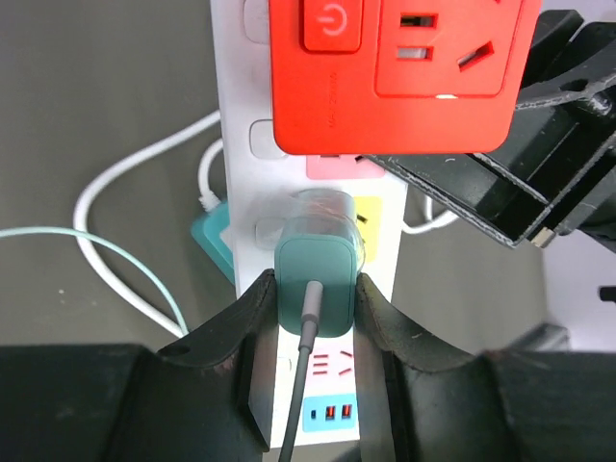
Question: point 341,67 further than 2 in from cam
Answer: yep

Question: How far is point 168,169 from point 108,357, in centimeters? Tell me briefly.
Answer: Between point 168,169 and point 108,357, the distance is 27.2 cm.

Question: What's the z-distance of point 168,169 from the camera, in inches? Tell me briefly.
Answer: Point 168,169 has a depth from the camera of 11.2 in.

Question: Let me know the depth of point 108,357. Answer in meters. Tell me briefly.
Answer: Point 108,357 sits 0.034 m from the camera.

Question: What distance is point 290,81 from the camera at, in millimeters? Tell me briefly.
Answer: From the lens, point 290,81 is about 80 mm away.

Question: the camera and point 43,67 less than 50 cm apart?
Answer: yep

